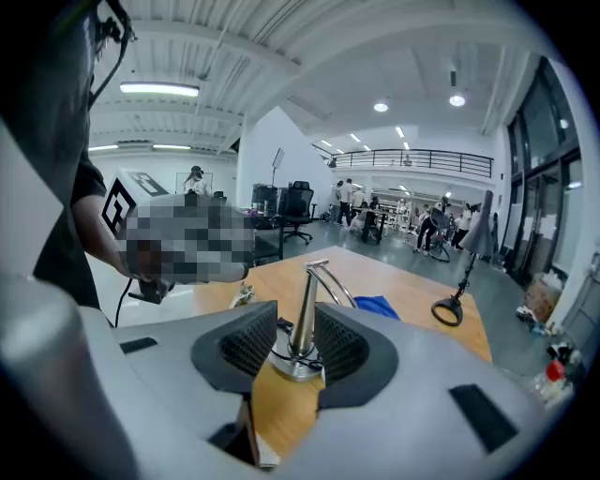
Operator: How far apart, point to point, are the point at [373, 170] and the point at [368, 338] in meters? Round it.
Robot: 6.3 m
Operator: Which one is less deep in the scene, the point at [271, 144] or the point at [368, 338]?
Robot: The point at [368, 338]
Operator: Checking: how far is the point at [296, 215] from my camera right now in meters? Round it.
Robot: 2.9 m
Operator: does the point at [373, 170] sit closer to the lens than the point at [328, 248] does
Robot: No
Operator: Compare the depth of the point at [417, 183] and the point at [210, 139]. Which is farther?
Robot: The point at [417, 183]
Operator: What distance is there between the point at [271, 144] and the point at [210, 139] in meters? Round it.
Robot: 2.0 m
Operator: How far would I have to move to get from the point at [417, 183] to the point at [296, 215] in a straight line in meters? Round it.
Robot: 4.9 m
